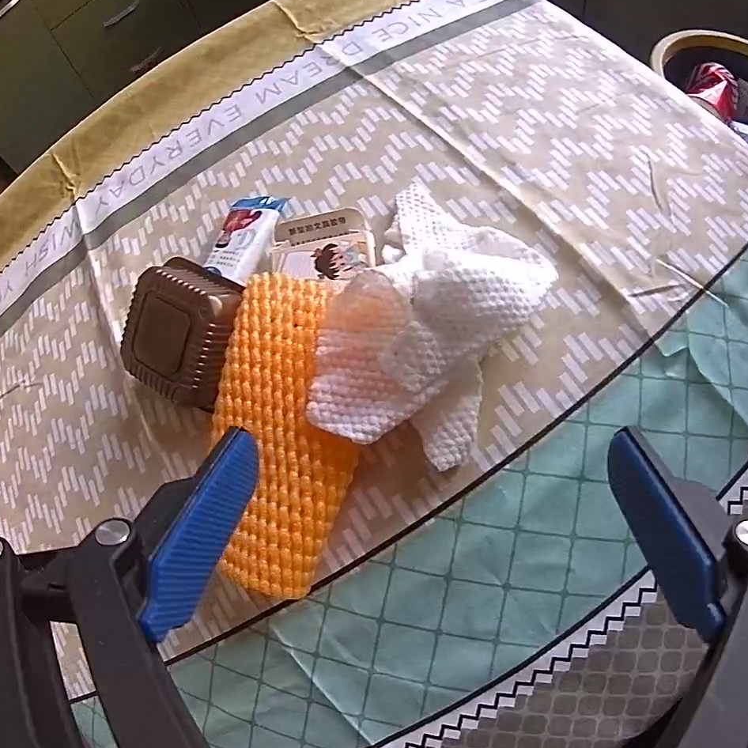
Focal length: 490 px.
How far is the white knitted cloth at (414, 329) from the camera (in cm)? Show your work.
Actual size ≈ 6.4 cm
Edges: (338, 291), (481, 363)
Apparent size = √((481 - 338)² + (363 - 291)²) = 160 px
Depth = focal length · actual size / apparent size = 490 · 6.4 / 160 = 19.6 cm
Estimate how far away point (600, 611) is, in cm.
17.2
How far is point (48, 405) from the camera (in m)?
0.237
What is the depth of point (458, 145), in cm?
28.9
